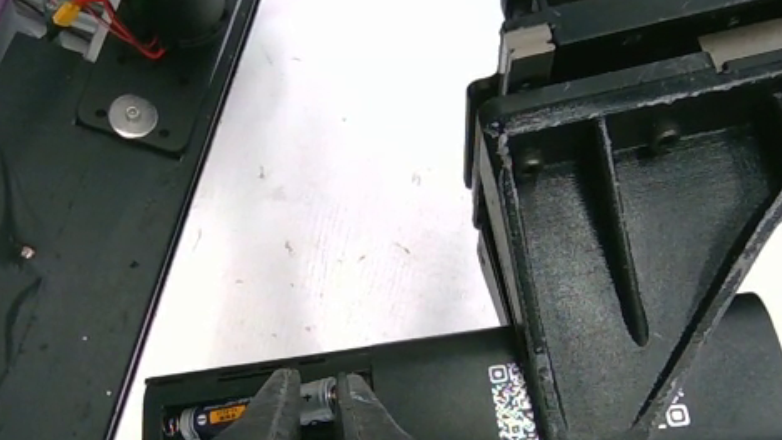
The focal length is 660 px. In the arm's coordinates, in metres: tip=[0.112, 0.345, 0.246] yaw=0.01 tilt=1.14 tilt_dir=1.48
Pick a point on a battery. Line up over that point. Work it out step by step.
Battery: at (200, 424)
Going straight down, the gripper lands at: (314, 392)
Gap right in the image ≈ -0.024 m
Gap up in the image ≈ -0.007 m
Image right, in the arm's axes = (cos(yaw), sin(yaw)) = (cos(0.01), sin(0.01)) = (1.000, 0.010)
Image up, in the arm's axes = (-sin(yaw), cos(yaw)) = (-0.010, 1.000)
Move = gap right · image right + gap up · image up = -0.024 · (1.000, 0.010) + (-0.007) · (-0.010, 1.000) = (-0.024, -0.007) m
New position = tip + move = (0.112, 0.345) + (-0.024, -0.007) = (0.088, 0.338) m
Length of the move = √((-0.024)² + (-0.007)²) = 0.025 m
Lined up before the move (within 0.02 m)? 0.025 ≥ 0.02, so no
